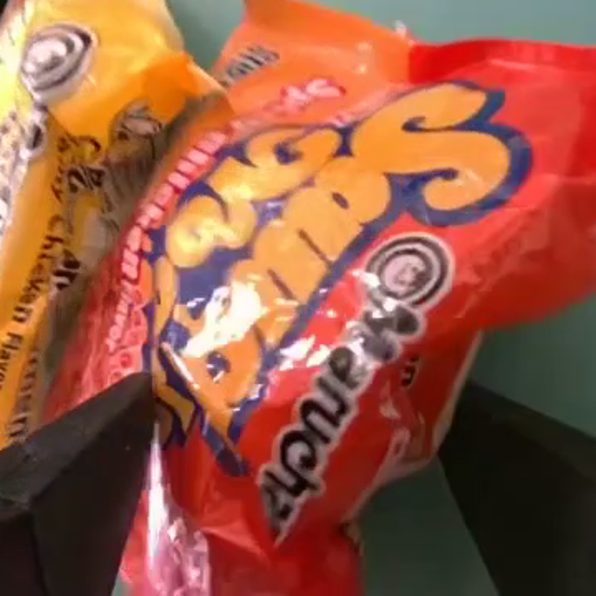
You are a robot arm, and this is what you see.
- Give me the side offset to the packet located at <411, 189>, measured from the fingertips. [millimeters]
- Best guess: 13 millimeters right.
